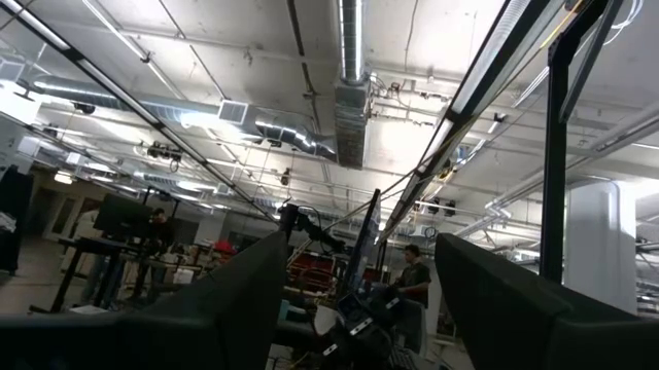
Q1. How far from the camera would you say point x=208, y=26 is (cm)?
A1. Point x=208, y=26 sits about 259.0 cm away.

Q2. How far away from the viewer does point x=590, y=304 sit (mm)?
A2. 61 mm or so.

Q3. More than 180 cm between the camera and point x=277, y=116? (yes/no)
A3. Yes.

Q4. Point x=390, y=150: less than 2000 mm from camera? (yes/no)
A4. No.

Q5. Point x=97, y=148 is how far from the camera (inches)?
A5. That's 188.7 in.

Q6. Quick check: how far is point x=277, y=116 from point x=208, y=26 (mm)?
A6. They're about 1003 mm apart.

